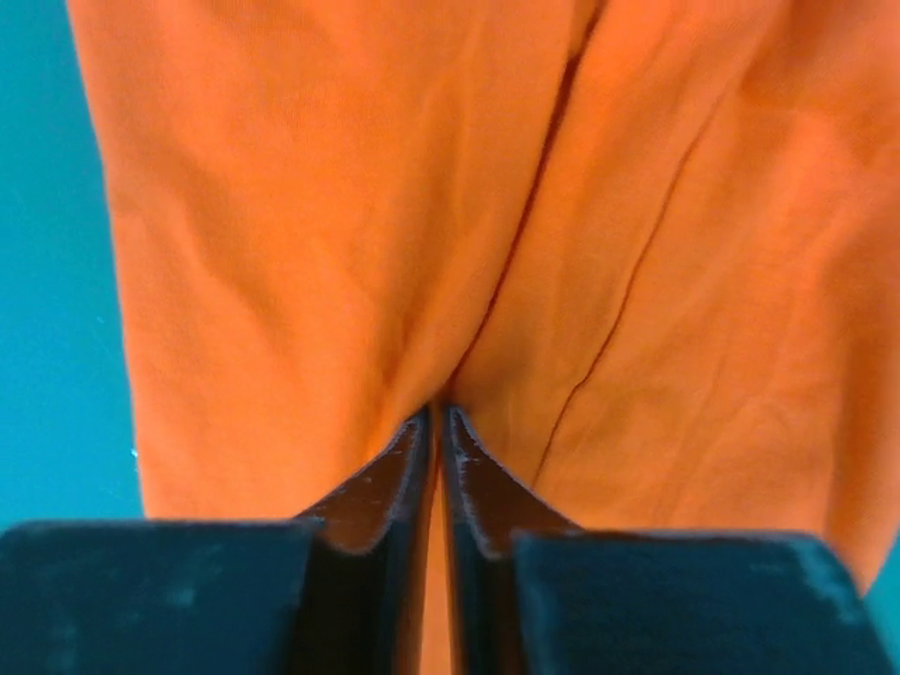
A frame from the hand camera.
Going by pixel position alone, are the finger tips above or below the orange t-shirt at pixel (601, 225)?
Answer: Below.
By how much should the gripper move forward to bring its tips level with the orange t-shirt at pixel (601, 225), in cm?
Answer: About 2.3 cm.
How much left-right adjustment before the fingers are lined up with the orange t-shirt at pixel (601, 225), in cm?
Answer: Right: 3.9 cm.
